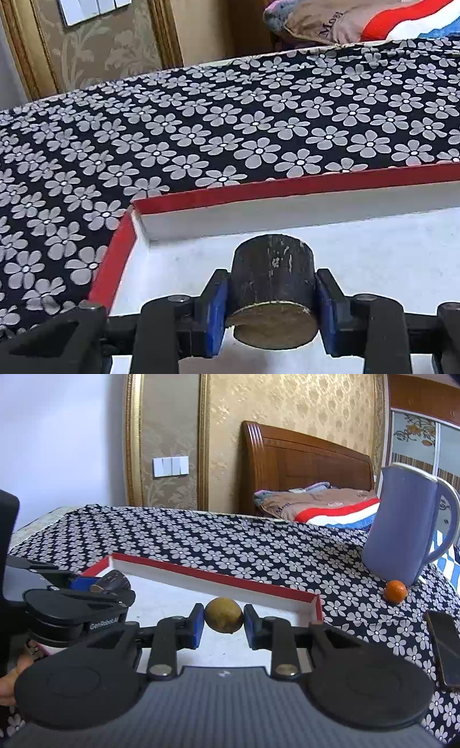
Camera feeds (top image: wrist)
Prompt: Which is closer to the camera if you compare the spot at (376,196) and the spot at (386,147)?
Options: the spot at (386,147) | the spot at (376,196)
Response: the spot at (376,196)

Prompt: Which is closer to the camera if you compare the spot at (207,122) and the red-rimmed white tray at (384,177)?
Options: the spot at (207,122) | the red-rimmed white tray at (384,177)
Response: the red-rimmed white tray at (384,177)

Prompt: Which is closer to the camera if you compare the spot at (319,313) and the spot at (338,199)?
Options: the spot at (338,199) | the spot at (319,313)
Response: the spot at (319,313)

